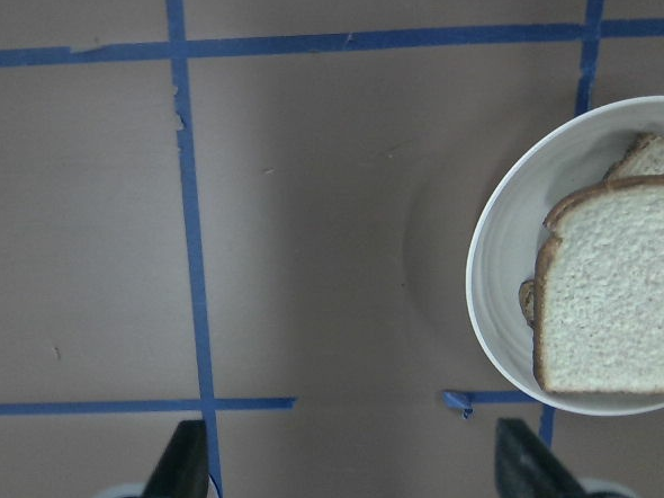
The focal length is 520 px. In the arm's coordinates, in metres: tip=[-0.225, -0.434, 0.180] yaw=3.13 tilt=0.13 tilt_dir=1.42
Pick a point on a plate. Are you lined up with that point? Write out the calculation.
Plate: pixel (570, 160)
Spot straight below the gripper: (332, 269)
Error right in the picture ~ 0.145 m
Error up in the picture ~ 0.068 m
Picture right, in the arm's axes = (cos(yaw), sin(yaw)) = (cos(3.13), sin(3.13)) = (-1.000, 0.012)
Picture up, in the arm's axes = (-sin(yaw), cos(yaw)) = (-0.012, -1.000)
Move = error right * picture right + error up * picture up = 0.145 * (-1.000, 0.012) + 0.068 * (-0.012, -1.000) = (-0.146, -0.066) m
Goal = tip + move = (-0.225, -0.434) + (-0.146, -0.066) = (-0.371, -0.500) m
Distance to move = sqrt((-0.146)**2 + (-0.066)**2) = 0.160 m
Lined up (within 0.02 m)? 0.160 >= 0.02, so no
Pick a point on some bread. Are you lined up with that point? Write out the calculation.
Bread: pixel (600, 269)
Spot straight below the gripper: (332, 269)
Error right in the picture ~ 0.153 m
Error up in the picture ~ 0.008 m
Picture right, in the arm's axes = (cos(yaw), sin(yaw)) = (cos(3.13), sin(3.13)) = (-1.000, 0.012)
Picture up, in the arm's axes = (-sin(yaw), cos(yaw)) = (-0.012, -1.000)
Move = error right * picture right + error up * picture up = 0.153 * (-1.000, 0.012) + 0.008 * (-0.012, -1.000) = (-0.153, -0.006) m
Goal = tip + move = (-0.225, -0.434) + (-0.153, -0.006) = (-0.378, -0.440) m
Distance to move = sqrt((-0.153)**2 + (-0.006)**2) = 0.153 m
Lined up (within 0.02 m)? 0.153 >= 0.02, so no
